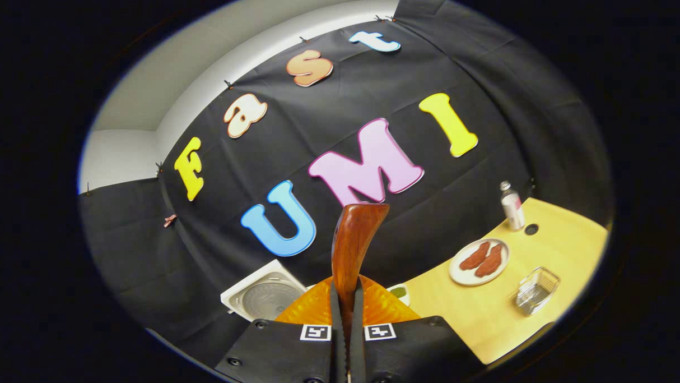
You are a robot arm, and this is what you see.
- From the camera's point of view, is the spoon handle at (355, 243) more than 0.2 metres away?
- Nope.
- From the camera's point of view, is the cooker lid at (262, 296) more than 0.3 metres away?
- Yep.
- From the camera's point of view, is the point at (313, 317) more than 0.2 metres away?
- Nope.
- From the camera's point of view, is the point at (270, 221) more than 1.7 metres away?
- Nope.
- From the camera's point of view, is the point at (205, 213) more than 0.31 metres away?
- Yep.
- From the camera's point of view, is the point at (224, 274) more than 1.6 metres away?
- Nope.
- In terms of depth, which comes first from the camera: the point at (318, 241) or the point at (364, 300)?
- The point at (364, 300).
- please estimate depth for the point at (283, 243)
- About 0.731 metres.
